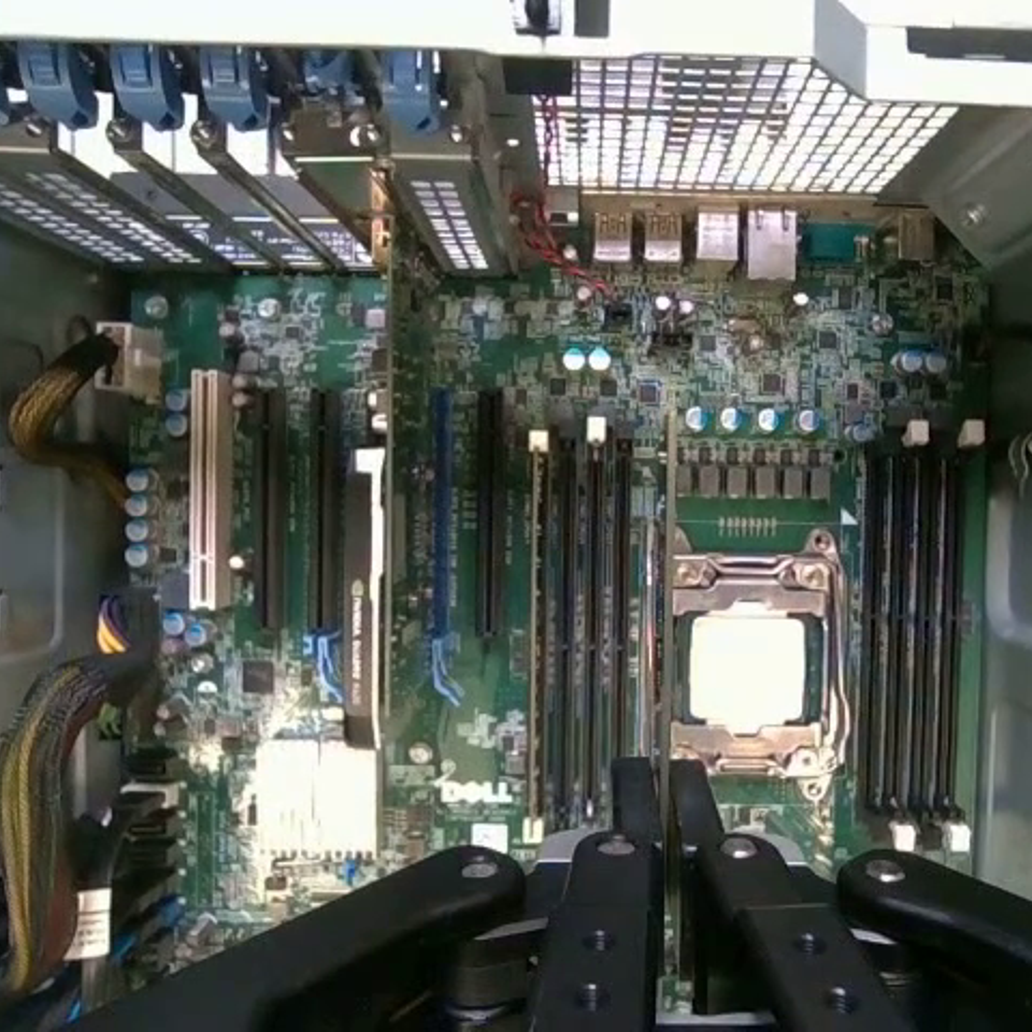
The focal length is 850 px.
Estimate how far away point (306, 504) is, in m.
0.315
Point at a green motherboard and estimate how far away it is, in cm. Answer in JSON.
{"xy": [717, 413], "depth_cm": 31.6}
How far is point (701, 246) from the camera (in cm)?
28.8
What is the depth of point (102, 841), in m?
0.282
